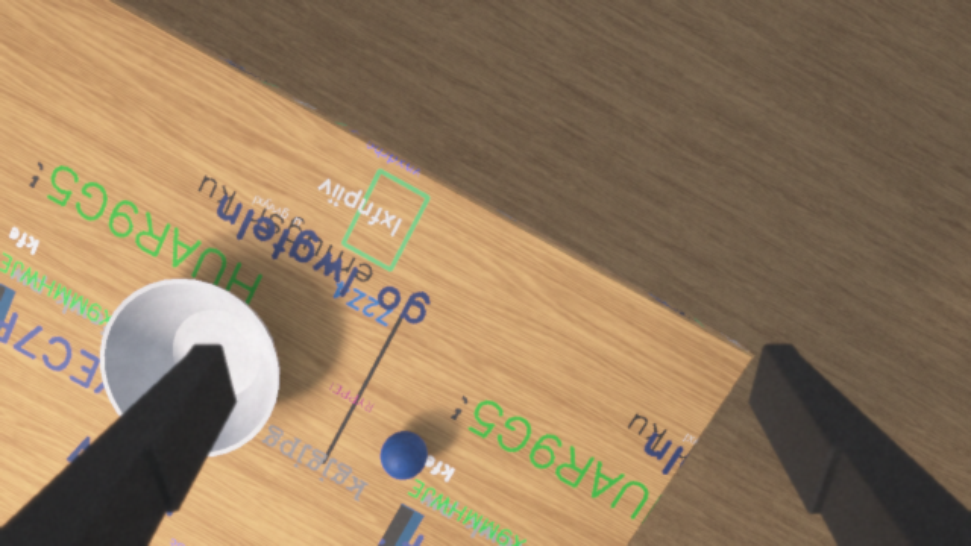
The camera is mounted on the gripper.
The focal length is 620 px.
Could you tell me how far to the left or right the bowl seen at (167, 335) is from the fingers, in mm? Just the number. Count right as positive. -231
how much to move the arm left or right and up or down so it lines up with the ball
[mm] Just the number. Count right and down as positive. (-58, 235)
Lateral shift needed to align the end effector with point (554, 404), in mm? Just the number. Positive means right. 46
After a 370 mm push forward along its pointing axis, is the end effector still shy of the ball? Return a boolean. False
